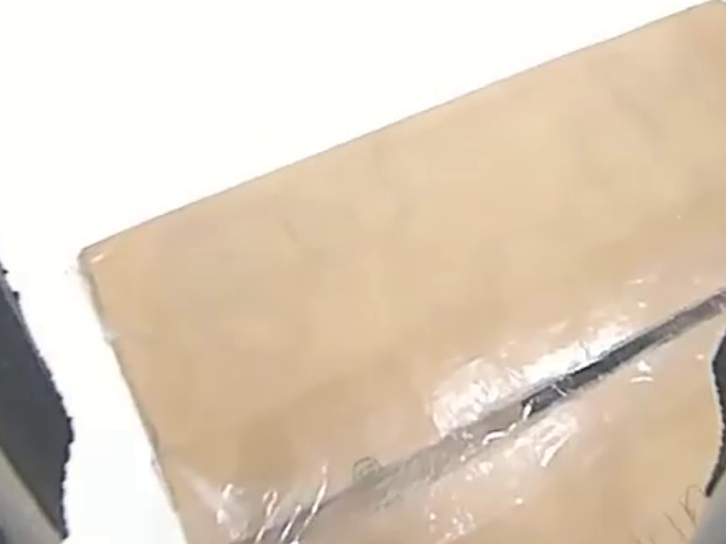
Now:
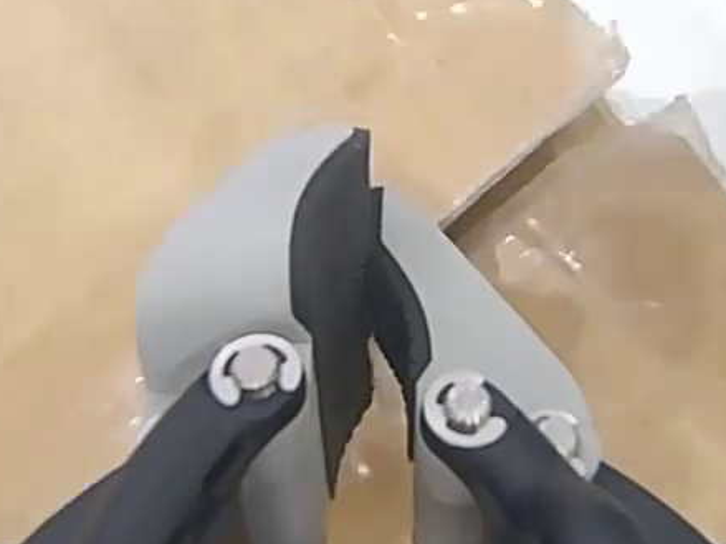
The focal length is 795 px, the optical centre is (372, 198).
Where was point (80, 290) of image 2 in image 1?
[631, 235]
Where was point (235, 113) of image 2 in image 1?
[707, 163]
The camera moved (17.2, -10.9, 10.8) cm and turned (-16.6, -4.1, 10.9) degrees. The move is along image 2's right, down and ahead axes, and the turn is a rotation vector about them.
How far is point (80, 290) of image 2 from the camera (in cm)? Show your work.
Same point in image 1: (631, 235)
Lens distortion: small
Corrected for the turn = (631, 235) rotated by (16.6, 4.1, -10.9) degrees = (687, -60)
Shift in x = 687 − 80 = 607 px
Pixels from centre = 687 − 372 = 315 px
Depth = (focal length × move right − pixels from centre × move ahead) / shift = (795 × 17.2 − 315 × 10.8) / 607 = (13674 − 3402) / 607 = 10272 / 607 = 16.9 cm
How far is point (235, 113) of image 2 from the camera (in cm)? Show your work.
Same point in image 1: (707, 163)
Lens distortion: small
Corrected for the turn = (707, 163) rotated by (16.6, 4.1, -10.9) degrees = (766, -160)
Shift in x = 766 − 235 = 531 px
Pixels from centre = 766 − 372 = 394 px
Depth = (focal length × move right − pixels from centre × move ahead) / shift = (795 × 17.2 − 394 × 10.8) / 531 = (13674 − 4255.2) / 531 = 9418.8 / 531 = 17.7 cm
